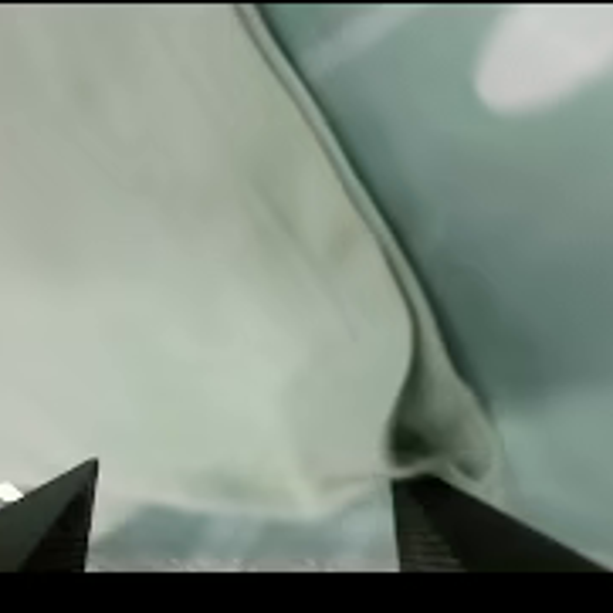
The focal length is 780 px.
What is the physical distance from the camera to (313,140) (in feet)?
0.510

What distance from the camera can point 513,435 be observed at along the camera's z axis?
18.3 centimetres

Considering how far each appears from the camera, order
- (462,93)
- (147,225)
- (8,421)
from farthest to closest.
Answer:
(8,421)
(147,225)
(462,93)

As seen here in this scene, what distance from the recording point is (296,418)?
214 mm

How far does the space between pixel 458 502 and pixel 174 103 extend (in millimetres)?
104

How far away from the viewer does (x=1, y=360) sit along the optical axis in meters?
0.274

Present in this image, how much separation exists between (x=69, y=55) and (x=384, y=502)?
0.143 meters

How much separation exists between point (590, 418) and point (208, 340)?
97 millimetres

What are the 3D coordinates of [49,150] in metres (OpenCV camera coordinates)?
(-0.064, -0.039, 0.191)

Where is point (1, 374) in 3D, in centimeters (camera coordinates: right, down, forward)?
(-11.4, 2.5, 28.1)

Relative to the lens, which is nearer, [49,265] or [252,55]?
[252,55]

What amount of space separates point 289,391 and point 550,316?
7.6 cm

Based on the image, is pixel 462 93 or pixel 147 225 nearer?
pixel 462 93

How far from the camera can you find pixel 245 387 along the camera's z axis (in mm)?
216

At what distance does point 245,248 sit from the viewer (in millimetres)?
183

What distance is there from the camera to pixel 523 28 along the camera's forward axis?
0.126 m

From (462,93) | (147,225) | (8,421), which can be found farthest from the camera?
(8,421)

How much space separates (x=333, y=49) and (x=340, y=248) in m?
0.044

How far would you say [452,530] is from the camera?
0.158 m

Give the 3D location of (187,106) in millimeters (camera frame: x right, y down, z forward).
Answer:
(-25, -42, 163)

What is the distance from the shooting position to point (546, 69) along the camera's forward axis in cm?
12.8

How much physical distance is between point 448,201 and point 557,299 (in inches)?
1.12
